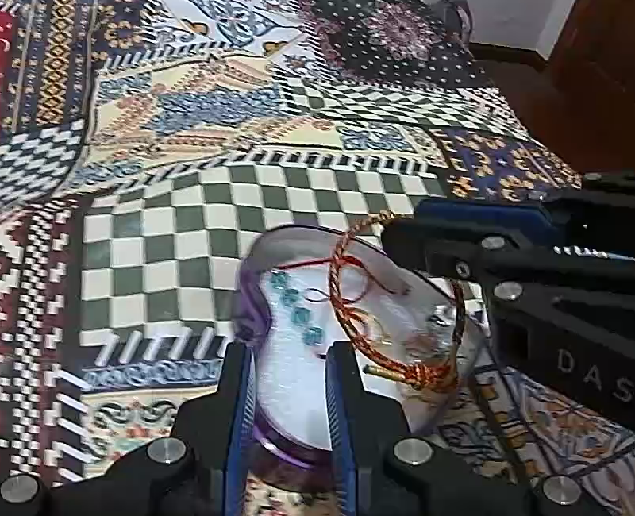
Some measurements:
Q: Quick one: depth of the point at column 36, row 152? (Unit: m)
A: 0.341 m
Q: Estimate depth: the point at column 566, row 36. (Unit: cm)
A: 179.1 cm
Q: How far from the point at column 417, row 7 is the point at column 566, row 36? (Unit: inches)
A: 62.9 in
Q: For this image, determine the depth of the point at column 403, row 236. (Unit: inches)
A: 6.6 in
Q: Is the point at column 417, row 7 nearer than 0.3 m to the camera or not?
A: no
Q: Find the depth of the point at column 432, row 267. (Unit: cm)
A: 15.8 cm
